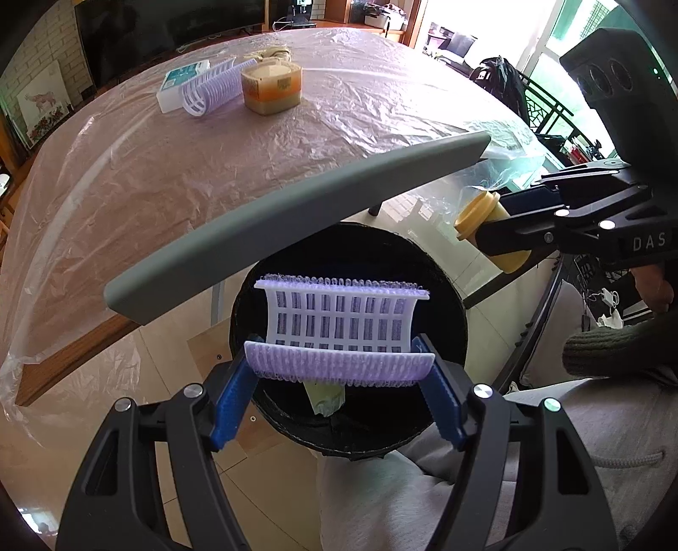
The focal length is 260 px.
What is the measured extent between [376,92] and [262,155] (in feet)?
0.50

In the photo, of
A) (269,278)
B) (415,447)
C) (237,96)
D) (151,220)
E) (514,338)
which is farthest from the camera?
(514,338)

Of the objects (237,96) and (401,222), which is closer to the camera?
(237,96)

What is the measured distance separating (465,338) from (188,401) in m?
0.26

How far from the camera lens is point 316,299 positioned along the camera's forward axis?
98mm

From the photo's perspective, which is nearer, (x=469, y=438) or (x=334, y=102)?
(x=469, y=438)

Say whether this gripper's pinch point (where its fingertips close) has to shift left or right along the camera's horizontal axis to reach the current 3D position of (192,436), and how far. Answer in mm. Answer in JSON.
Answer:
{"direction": "left", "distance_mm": 38}

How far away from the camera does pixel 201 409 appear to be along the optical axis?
6.5 cm

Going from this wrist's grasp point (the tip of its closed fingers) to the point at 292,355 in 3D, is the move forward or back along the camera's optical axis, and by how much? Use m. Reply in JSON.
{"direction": "back", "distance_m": 0.047}

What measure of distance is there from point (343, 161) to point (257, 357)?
0.441 feet

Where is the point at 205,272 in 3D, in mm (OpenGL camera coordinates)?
(-66, 2, -119)

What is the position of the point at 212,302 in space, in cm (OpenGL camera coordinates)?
(-46.6, -9.6, -89.2)

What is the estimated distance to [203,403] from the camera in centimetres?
6.6

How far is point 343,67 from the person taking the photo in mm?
242

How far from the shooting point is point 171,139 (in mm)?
160

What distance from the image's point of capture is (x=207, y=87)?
0.15 m

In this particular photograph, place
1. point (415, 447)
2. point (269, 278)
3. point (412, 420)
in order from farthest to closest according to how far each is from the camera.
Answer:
point (415, 447)
point (412, 420)
point (269, 278)

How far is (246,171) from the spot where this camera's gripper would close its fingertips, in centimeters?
11.8

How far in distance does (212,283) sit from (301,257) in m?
0.15

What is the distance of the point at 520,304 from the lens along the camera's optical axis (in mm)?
1019

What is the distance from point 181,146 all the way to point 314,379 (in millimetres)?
191

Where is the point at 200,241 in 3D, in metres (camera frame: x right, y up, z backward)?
(-0.061, 0.016, -0.105)

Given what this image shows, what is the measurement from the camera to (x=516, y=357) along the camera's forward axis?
764mm

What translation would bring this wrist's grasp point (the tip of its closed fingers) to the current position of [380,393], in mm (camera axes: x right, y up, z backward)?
(59, -123, -196)

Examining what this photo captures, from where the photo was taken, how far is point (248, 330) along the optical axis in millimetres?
235

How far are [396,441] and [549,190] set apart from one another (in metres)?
0.24

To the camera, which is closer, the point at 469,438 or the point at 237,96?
the point at 469,438
